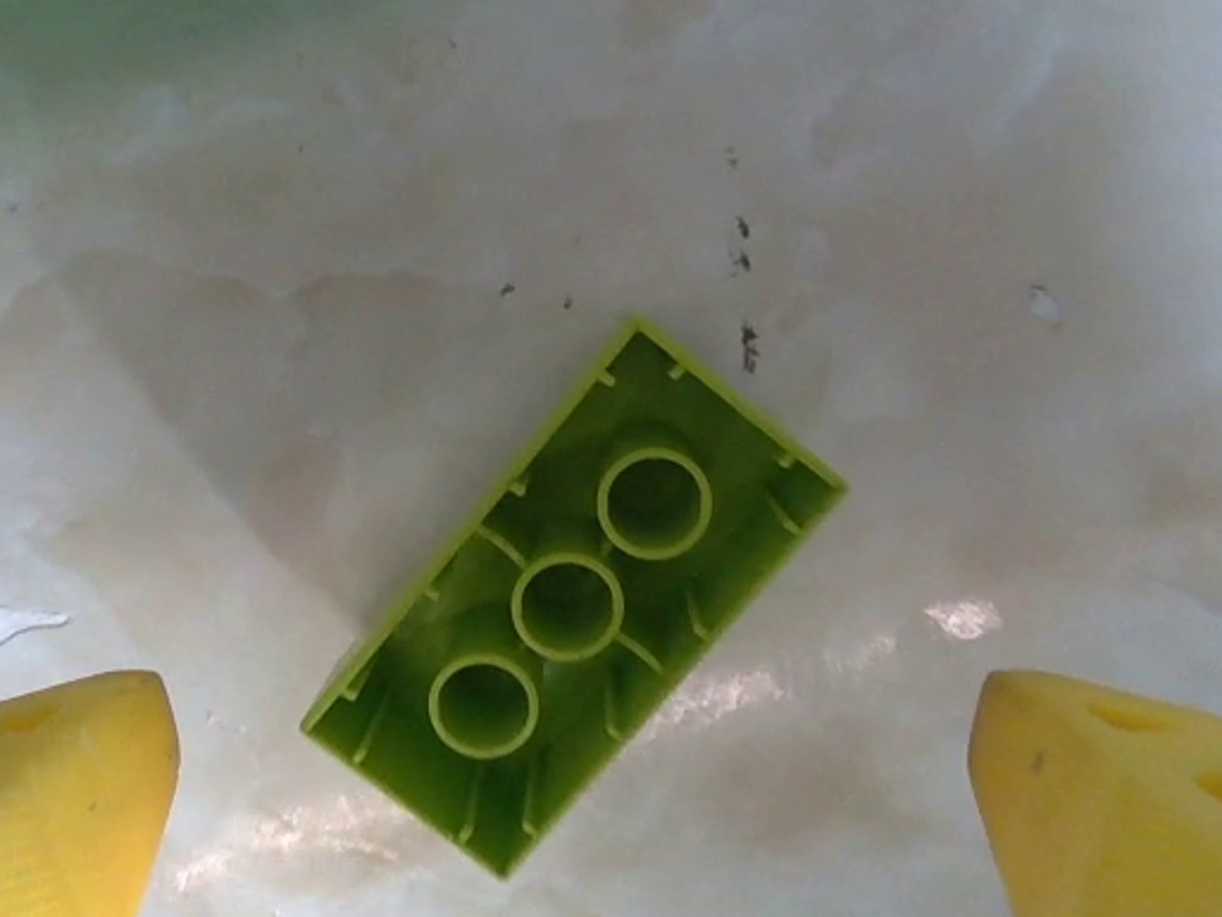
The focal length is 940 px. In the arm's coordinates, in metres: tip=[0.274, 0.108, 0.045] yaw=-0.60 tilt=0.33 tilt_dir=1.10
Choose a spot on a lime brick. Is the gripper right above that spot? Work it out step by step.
Lime brick: at (584, 596)
Where the gripper would land: (580, 651)
Error right in the picture ≈ 0.000 m
Error up in the picture ≈ 0.006 m
Picture right, in the arm's axes = (cos(yaw), sin(yaw)) = (cos(-0.60), sin(-0.60)) = (0.825, -0.565)
Picture up, in the arm's axes = (-sin(yaw), cos(yaw)) = (0.565, 0.825)
Move = error right · picture right + error up · picture up = 0.000 · (0.825, -0.565) + 0.006 · (0.565, 0.825) = (0.003, 0.005) m
Goal = tip + move = (0.274, 0.108) + (0.003, 0.005) = (0.277, 0.113) m
Distance to move = √(0.003² + 0.005²) = 0.006 m
Lined up (within 0.02 m)? 0.006 < 0.02, so yes
